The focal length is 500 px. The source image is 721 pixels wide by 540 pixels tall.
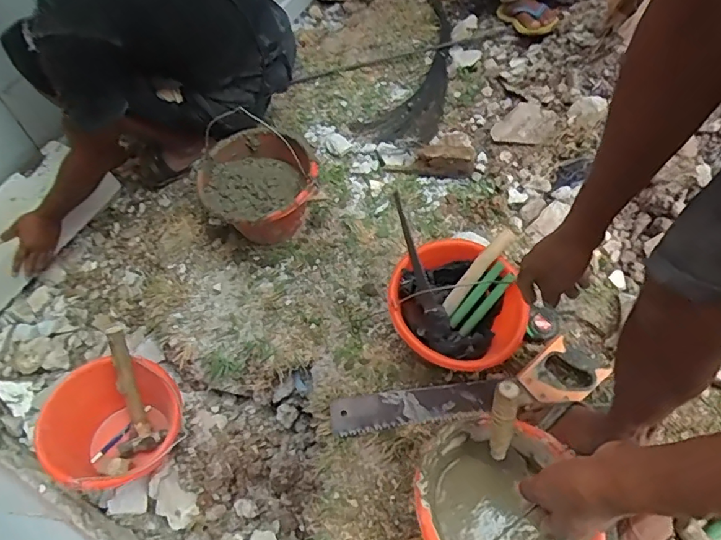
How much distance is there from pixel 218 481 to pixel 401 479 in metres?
0.36

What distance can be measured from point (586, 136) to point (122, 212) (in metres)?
1.16

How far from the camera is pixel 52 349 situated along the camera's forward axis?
116.2cm

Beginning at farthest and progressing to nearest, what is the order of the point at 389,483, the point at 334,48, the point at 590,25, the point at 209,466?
the point at 334,48
the point at 590,25
the point at 209,466
the point at 389,483

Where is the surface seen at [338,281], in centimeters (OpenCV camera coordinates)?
(-4.8, 2.5, 107.4)

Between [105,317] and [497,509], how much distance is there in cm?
96.6

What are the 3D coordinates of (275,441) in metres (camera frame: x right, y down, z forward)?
(-0.178, 0.357, 1.034)

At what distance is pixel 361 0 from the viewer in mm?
1882

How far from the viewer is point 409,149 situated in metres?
1.23

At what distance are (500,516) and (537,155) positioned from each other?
0.79 meters

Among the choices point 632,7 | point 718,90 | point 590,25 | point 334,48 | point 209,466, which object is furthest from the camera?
point 334,48

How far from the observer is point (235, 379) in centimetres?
100.5

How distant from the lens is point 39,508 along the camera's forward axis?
2.768 ft

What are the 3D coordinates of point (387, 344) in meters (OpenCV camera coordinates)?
(0.054, 0.149, 0.995)

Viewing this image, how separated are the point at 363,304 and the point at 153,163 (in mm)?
636

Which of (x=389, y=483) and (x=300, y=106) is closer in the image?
(x=389, y=483)

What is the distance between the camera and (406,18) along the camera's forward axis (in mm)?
1597

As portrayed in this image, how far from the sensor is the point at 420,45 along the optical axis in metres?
1.52

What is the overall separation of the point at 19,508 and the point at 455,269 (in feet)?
2.73

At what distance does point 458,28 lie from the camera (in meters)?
1.54

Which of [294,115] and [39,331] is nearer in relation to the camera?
[39,331]

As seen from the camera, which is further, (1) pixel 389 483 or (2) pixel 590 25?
(2) pixel 590 25

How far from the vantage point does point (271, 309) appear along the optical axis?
103.4 cm
